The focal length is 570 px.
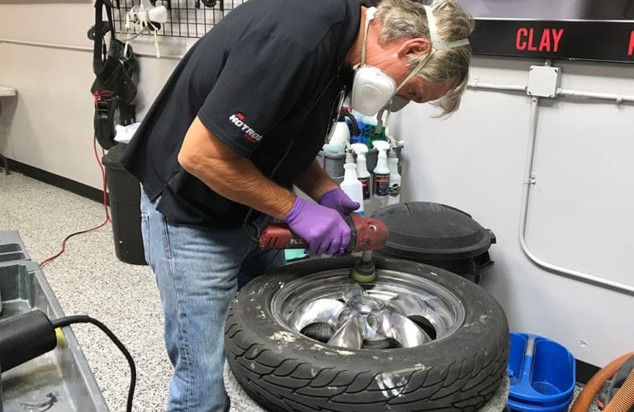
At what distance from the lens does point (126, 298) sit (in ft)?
8.64

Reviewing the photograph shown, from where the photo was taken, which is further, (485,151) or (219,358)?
(485,151)

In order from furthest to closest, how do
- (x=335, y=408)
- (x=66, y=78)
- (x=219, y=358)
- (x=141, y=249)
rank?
(x=66, y=78), (x=141, y=249), (x=219, y=358), (x=335, y=408)

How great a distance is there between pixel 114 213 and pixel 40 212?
1.13 m

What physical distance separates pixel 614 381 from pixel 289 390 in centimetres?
127

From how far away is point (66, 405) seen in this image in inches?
28.9

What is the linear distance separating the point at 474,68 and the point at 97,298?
6.30ft

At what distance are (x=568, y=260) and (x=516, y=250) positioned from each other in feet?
0.61

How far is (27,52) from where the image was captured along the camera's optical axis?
4.09 meters

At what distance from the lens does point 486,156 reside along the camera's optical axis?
2.11m

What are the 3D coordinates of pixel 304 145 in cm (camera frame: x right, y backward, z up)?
(-3, -123, 13)

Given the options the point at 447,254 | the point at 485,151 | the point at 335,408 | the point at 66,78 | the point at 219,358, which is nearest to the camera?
the point at 335,408

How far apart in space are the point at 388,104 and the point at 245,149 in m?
0.40

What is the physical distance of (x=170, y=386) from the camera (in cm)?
137

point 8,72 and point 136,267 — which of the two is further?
point 8,72

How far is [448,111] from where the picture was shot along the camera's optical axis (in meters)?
1.35

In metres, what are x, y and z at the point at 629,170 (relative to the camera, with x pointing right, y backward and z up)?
(1.00, -1.81, 0.11)

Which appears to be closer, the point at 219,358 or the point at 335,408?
the point at 335,408

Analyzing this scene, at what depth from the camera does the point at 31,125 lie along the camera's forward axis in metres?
4.29

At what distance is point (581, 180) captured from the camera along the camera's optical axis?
1.91 metres

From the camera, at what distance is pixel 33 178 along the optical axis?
4480 mm

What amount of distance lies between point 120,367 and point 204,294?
107cm

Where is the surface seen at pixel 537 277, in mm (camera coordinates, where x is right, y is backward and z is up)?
(813, -2092, -261)
